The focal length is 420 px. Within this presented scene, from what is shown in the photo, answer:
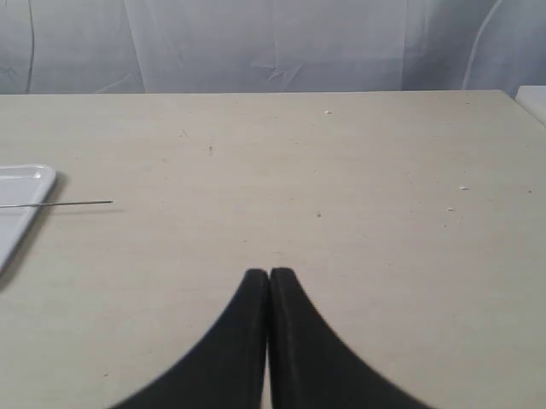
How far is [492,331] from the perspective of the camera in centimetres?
30.4

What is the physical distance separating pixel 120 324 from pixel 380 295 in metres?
0.199

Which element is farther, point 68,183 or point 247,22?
point 247,22

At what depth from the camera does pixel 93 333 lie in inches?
12.14

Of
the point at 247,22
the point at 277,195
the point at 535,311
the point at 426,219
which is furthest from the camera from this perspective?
the point at 247,22

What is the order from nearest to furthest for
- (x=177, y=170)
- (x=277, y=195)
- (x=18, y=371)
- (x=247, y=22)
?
(x=18, y=371) < (x=277, y=195) < (x=177, y=170) < (x=247, y=22)

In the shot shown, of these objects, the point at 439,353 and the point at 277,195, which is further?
the point at 277,195

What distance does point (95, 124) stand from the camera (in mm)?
583

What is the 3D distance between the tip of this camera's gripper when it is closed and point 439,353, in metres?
0.222

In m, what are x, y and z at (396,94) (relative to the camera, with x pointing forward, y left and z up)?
(0.652, -0.192, 0.144)

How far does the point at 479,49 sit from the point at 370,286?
56.1cm

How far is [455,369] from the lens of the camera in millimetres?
281

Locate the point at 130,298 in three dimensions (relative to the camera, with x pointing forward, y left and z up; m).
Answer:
(0.334, 0.112, -0.088)

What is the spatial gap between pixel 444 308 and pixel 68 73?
742 mm

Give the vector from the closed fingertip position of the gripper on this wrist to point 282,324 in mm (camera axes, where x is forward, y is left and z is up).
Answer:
(-33, -3, 3)

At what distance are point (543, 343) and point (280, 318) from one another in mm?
289

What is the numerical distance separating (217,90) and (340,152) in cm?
34.8

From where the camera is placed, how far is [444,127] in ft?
1.837

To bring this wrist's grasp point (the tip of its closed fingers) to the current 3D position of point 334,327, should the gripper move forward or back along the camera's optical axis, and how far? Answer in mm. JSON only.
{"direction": "forward", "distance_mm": 188}

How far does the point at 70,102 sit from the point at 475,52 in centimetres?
66.3

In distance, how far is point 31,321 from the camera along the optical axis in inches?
12.53

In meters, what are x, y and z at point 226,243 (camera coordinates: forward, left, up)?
(0.383, 0.041, -0.051)

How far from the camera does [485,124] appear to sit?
56.2 cm

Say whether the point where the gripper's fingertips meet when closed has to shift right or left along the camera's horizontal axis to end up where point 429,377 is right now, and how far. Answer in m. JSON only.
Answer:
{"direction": "right", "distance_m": 0.103}

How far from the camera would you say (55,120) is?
59.5cm

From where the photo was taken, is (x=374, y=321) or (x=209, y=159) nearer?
(x=374, y=321)

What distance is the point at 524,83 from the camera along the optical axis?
29.48 inches
